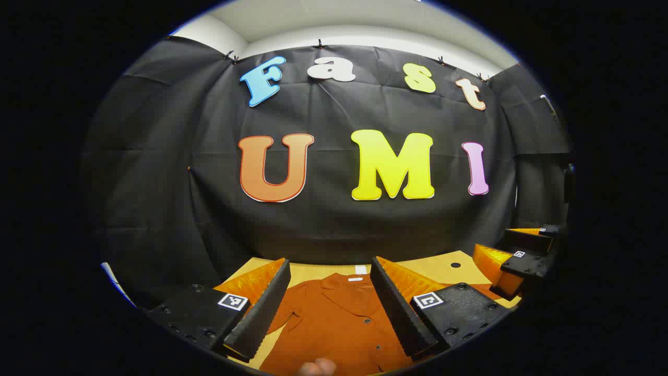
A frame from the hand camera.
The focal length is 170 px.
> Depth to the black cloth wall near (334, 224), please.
~63.0 centimeters
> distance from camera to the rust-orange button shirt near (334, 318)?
~33.9 centimeters
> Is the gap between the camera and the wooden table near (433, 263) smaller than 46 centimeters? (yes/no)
no
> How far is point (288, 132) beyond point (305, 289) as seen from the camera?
~11.5 centimeters
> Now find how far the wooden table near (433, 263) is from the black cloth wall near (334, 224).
~51.8 centimeters
